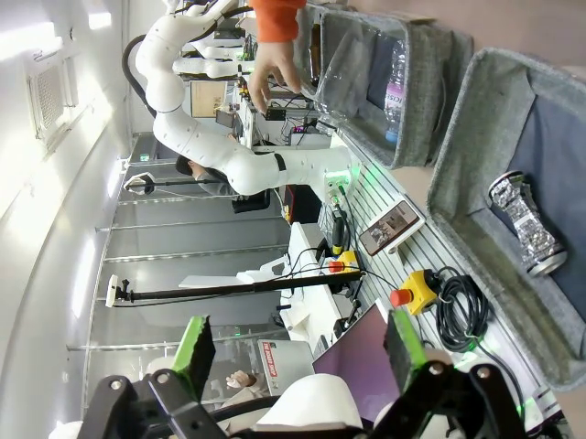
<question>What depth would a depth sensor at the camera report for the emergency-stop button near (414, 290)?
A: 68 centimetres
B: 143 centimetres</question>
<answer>A</answer>
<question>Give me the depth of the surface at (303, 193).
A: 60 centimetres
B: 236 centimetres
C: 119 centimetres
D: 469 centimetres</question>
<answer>B</answer>
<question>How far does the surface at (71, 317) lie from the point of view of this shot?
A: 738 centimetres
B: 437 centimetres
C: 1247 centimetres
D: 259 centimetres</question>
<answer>D</answer>
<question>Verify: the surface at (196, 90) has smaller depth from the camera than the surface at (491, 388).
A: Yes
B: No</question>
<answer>B</answer>
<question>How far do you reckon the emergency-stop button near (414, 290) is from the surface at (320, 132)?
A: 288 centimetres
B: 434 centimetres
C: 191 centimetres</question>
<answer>C</answer>
